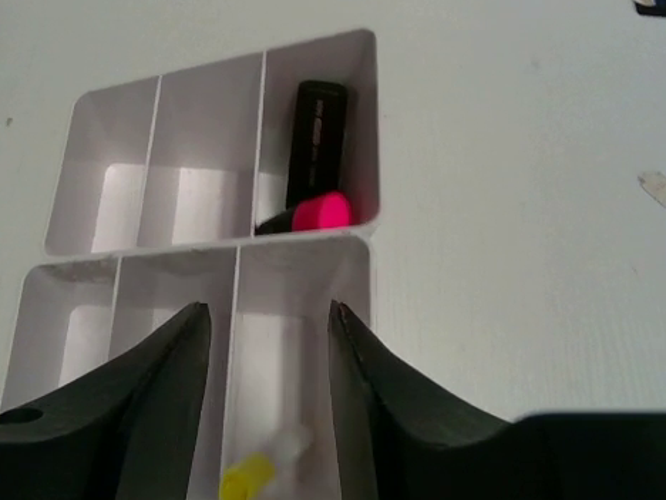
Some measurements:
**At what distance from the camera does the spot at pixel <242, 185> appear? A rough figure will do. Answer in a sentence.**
The spot at pixel <242, 185> sits 14 inches from the camera.

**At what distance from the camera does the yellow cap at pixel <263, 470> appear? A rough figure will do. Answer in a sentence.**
The yellow cap at pixel <263, 470> sits 8 inches from the camera.

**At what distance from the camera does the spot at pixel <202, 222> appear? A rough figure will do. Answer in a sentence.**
The spot at pixel <202, 222> sits 13 inches from the camera.

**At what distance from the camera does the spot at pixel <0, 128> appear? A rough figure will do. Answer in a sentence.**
The spot at pixel <0, 128> sits 13 inches from the camera.

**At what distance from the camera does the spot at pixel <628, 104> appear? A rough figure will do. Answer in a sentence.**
The spot at pixel <628, 104> sits 17 inches from the camera.

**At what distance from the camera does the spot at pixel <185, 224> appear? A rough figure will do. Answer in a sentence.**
The spot at pixel <185, 224> sits 13 inches from the camera.

